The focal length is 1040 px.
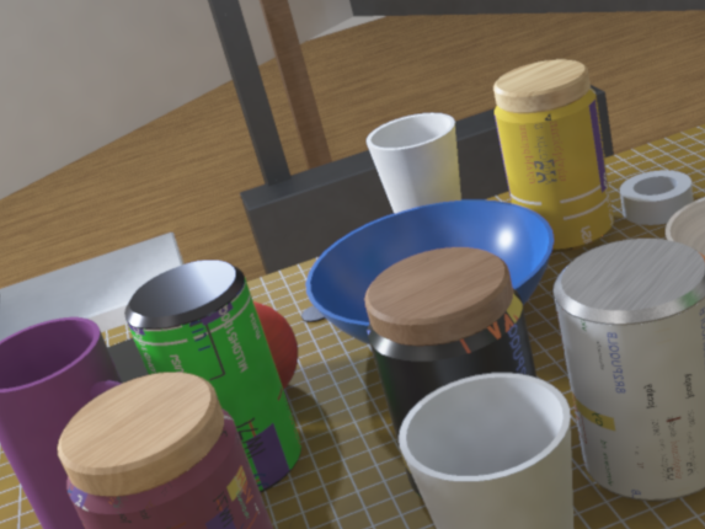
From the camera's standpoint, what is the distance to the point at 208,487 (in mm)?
426

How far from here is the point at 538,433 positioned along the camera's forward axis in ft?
1.515

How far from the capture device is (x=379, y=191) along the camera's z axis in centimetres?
232.7

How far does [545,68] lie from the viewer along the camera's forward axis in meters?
0.721

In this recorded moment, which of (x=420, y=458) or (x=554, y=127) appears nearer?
(x=420, y=458)

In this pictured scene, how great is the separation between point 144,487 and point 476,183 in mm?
2020

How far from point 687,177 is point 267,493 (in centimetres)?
39.1

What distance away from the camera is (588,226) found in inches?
28.56

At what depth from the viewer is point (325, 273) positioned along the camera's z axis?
0.709 meters

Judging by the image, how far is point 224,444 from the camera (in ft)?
1.438

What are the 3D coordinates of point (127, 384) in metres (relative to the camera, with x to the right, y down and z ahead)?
(-0.101, 0.054, 0.467)

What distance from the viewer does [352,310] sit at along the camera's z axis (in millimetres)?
704

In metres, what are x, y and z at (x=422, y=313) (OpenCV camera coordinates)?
(0.032, 0.022, 0.476)

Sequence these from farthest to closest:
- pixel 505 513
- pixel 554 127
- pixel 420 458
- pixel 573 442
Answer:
1. pixel 554 127
2. pixel 573 442
3. pixel 420 458
4. pixel 505 513

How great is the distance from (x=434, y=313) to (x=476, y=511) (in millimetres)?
98

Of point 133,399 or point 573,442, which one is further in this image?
point 573,442

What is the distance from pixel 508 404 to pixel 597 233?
297 mm
